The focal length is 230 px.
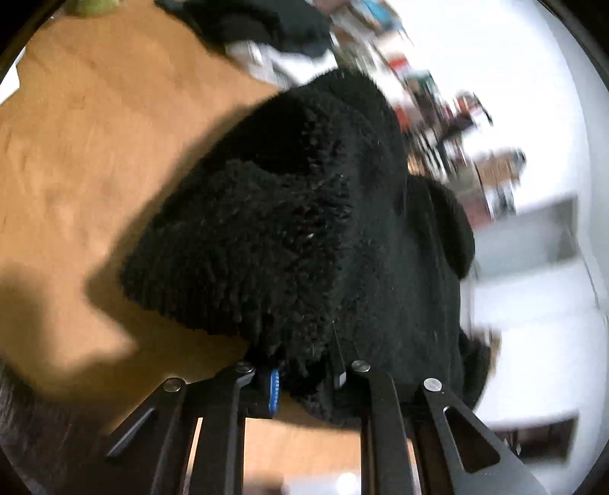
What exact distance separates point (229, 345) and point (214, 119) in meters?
0.196

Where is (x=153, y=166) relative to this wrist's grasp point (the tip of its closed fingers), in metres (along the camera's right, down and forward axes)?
(-0.109, -0.105, 0.008)

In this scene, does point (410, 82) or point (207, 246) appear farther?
point (410, 82)

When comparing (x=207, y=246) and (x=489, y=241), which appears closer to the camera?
(x=207, y=246)

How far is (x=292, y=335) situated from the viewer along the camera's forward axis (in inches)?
3.71

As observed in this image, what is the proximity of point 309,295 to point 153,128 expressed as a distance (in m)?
0.177

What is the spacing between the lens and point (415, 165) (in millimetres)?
1952

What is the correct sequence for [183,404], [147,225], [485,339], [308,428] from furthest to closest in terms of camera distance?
[485,339] → [308,428] → [147,225] → [183,404]

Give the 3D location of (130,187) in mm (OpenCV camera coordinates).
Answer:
(-118, -51, 125)

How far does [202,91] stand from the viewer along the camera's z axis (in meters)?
0.173

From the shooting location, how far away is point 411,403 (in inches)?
2.53

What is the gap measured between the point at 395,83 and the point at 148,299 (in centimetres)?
236.5

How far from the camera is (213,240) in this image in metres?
0.099

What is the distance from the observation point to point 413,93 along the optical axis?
1611mm

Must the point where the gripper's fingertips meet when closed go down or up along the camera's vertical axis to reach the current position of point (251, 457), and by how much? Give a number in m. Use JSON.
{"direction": "down", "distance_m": 0.128}

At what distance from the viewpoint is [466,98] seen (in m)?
1.237

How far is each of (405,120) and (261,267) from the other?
2.116 m

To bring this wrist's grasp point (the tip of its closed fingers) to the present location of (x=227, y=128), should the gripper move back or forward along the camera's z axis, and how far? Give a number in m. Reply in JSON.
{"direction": "forward", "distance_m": 0.058}

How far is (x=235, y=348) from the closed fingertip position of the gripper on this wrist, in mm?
63

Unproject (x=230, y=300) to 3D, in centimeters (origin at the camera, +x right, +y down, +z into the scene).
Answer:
(-2.9, 1.6, 9.2)

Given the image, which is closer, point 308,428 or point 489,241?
point 308,428

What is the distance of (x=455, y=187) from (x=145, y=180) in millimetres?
2850

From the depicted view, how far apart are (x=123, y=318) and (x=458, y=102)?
2.274 metres

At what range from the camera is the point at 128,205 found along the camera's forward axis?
0.406ft

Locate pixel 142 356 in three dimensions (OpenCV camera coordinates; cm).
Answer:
(-10.0, 6.0, 11.5)

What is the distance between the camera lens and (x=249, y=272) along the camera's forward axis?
0.094 metres

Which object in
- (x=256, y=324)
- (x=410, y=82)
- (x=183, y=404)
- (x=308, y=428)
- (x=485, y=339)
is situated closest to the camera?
(x=183, y=404)
